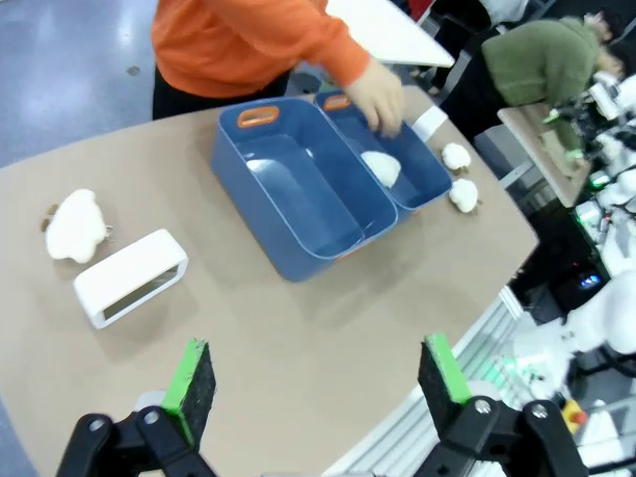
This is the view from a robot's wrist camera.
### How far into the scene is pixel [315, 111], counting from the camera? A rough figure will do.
Approximately 64 cm

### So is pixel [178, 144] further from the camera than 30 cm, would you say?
Yes

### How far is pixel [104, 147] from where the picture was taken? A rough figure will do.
Approximately 51 cm

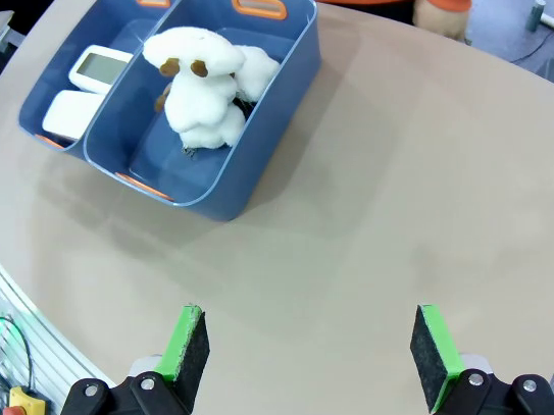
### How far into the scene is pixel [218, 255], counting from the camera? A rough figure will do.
Approximately 42 cm

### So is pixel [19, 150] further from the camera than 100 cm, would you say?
No

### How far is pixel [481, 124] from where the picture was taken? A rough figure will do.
Approximately 38 cm

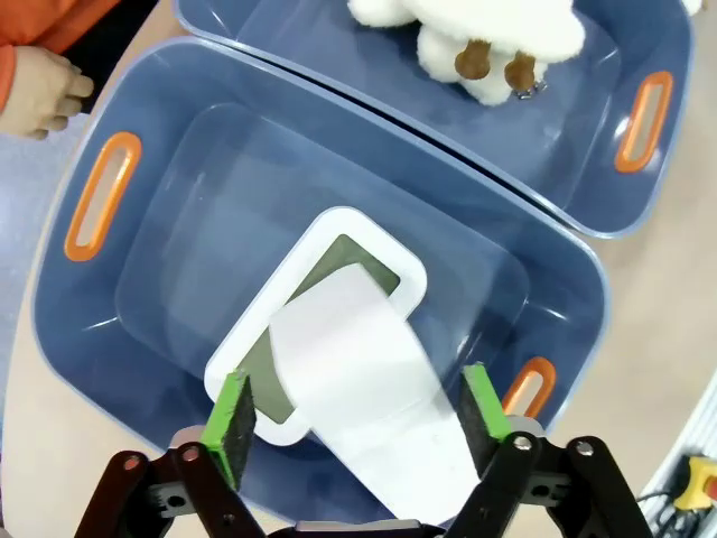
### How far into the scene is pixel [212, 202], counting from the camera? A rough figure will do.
Approximately 26 cm

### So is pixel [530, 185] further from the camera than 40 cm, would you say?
No

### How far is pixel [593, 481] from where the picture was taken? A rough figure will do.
Approximately 8 cm

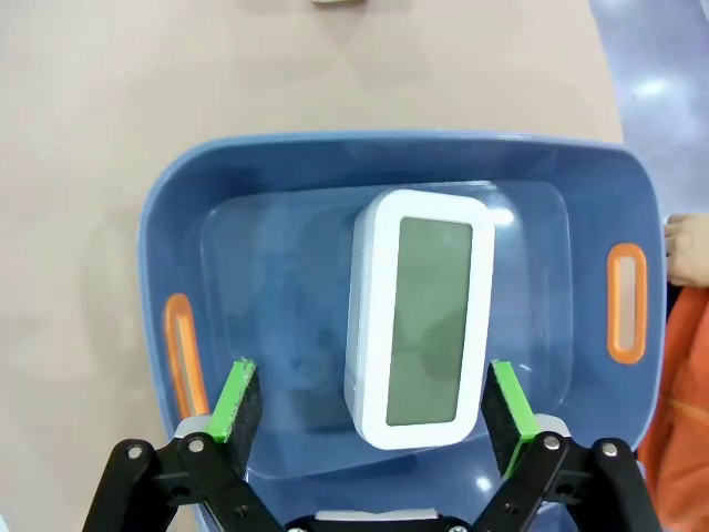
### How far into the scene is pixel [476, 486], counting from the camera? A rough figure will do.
Approximately 21 cm

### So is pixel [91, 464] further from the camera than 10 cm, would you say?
Yes

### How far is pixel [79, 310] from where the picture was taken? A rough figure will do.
Approximately 22 cm

